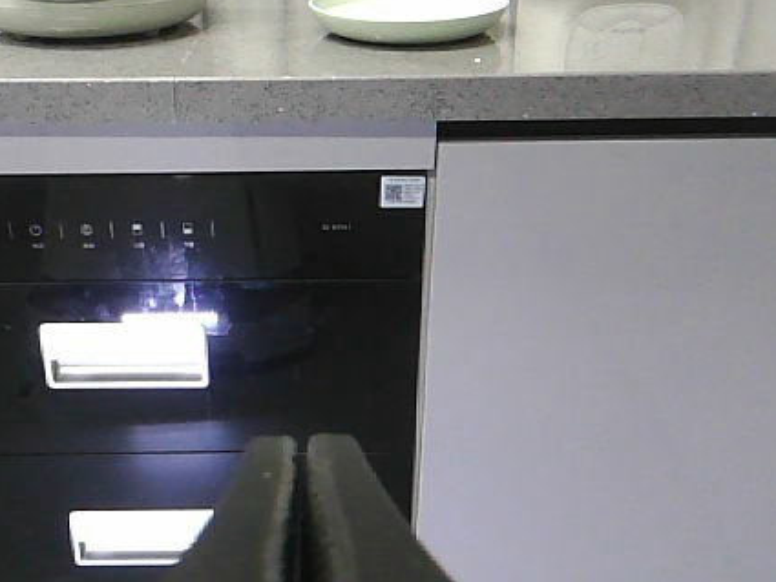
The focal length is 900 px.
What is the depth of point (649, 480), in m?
0.96
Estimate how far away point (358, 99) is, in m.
0.78
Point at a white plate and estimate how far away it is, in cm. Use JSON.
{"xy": [398, 22], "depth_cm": 85.6}
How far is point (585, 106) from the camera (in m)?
0.77
